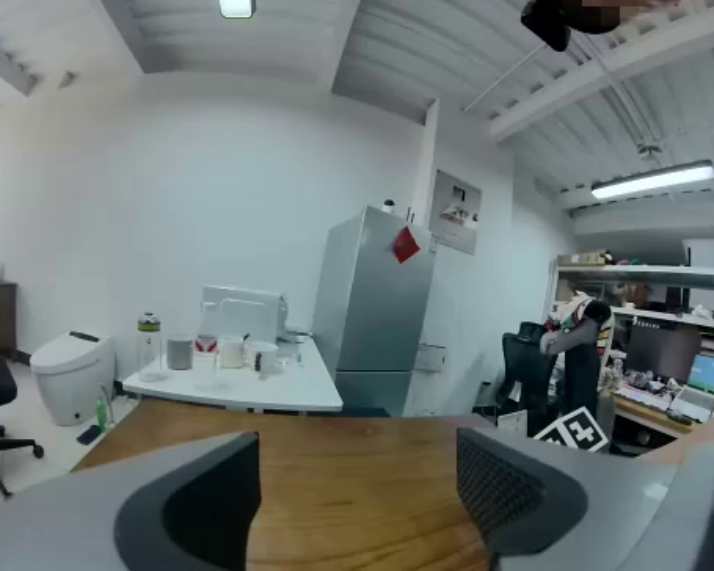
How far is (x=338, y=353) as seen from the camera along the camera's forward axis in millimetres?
1157

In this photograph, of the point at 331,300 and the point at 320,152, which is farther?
the point at 320,152

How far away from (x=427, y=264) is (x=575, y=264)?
7.048 ft

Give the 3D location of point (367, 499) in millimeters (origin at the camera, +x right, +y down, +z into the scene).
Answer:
(18, 355, 298)

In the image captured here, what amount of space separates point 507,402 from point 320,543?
2079mm

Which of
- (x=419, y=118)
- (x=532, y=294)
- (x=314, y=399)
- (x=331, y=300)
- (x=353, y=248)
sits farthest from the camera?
(x=532, y=294)

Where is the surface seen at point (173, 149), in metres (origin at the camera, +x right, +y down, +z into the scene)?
(-1.394, -1.099, 1.486)

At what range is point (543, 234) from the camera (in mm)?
2456

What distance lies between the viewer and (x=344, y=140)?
1833mm

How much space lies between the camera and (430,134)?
1.923 metres

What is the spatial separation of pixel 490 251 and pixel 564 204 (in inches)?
75.32

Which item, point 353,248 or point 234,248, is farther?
point 234,248

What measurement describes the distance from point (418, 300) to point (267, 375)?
939mm

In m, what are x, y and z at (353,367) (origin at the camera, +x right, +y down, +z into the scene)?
(-0.017, 0.429, 1.182)

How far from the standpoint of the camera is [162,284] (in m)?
1.448

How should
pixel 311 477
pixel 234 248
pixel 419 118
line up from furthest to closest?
pixel 419 118 > pixel 234 248 > pixel 311 477

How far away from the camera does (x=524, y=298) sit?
91.29 inches

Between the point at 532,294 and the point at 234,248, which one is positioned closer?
the point at 234,248

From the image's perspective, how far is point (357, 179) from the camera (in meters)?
1.848

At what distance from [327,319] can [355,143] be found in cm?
145.6

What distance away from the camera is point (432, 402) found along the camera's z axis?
1.786m

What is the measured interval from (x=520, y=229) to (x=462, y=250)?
108.4 cm

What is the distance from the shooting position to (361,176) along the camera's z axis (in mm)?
1860
